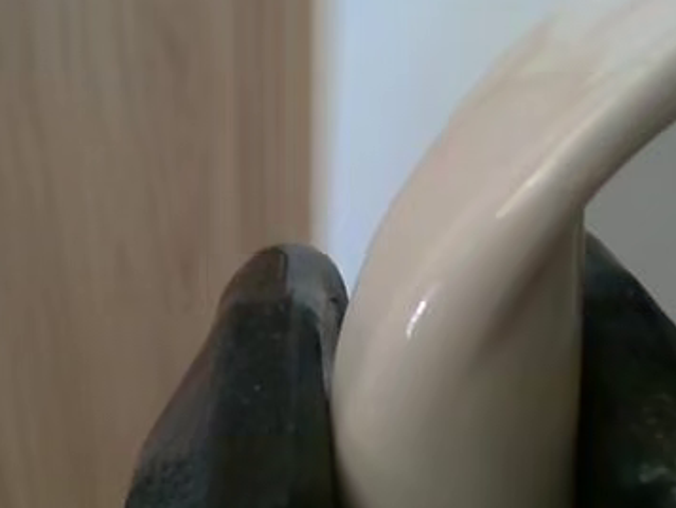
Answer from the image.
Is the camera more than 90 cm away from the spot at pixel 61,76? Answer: No.
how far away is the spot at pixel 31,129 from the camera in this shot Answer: 66.6 cm.
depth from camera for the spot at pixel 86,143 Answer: 68.2 cm.
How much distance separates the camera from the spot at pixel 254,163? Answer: 72.8 cm.
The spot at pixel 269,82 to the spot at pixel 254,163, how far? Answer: 7.9 cm.
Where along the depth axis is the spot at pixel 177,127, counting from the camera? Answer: 69.5 cm.
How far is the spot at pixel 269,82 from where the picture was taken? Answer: 69.6 cm.
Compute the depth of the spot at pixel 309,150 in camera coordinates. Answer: 73.7 cm.
